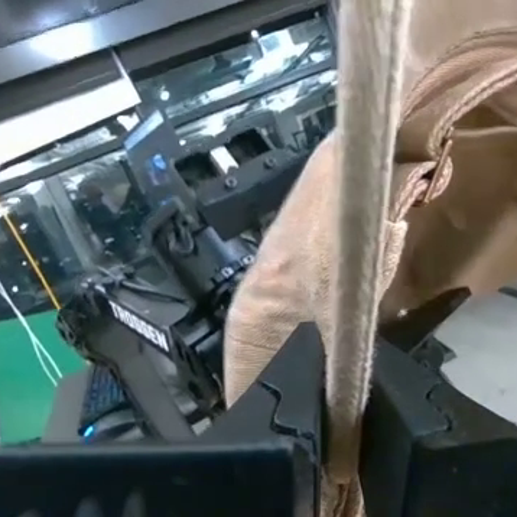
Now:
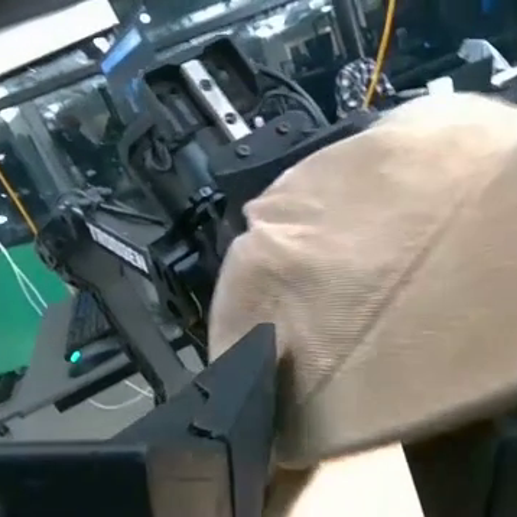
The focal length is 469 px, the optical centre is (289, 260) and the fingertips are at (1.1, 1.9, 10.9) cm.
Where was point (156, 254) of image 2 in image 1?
[178, 335]
